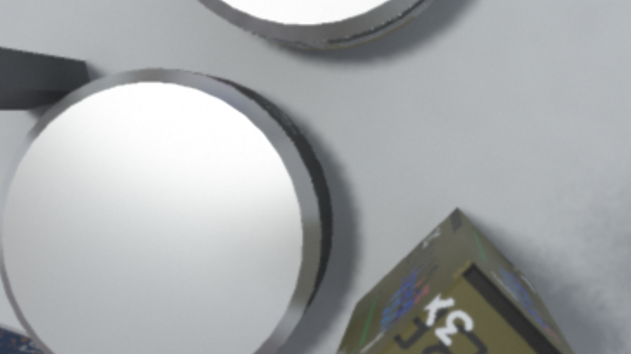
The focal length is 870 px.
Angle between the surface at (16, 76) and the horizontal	90°
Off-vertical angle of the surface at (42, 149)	89°
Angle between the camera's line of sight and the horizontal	81°
